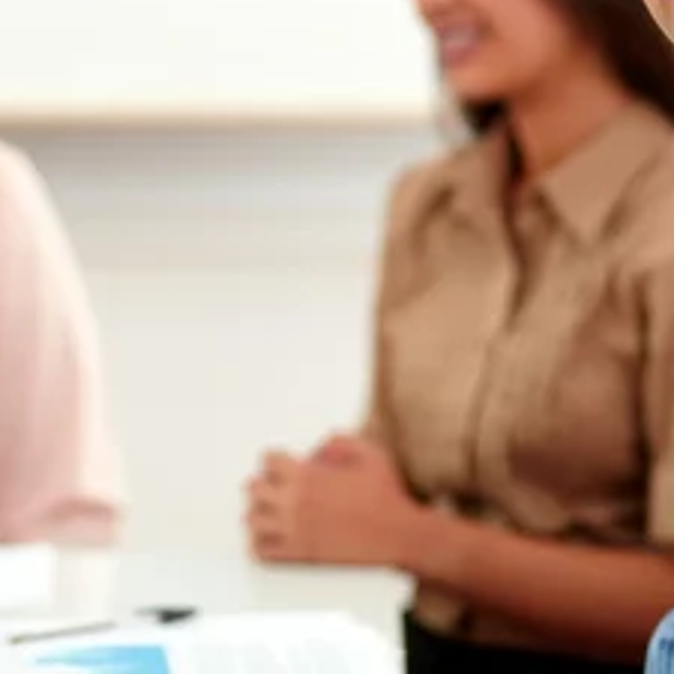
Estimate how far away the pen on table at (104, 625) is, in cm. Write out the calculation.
Edges: (11, 635), (198, 610)
Physical size ≈ 11.4 cm
Apparent size = √((198 − 11)² + (635 − 610)²) = 189 px
Focal length ≈ 4090 px
Depth = focal length × physical size ÷ apparent size = 4090 × 11.4 ÷ 189 = 246.7 cm
